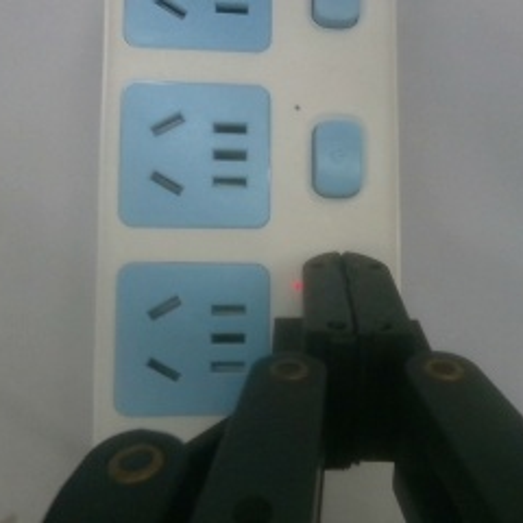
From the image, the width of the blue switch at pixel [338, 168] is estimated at 1.1 cm.
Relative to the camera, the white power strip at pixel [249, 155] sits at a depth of 11.0 cm.
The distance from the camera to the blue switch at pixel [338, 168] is 11.1 cm.
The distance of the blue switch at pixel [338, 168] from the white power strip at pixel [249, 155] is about 2.1 cm.
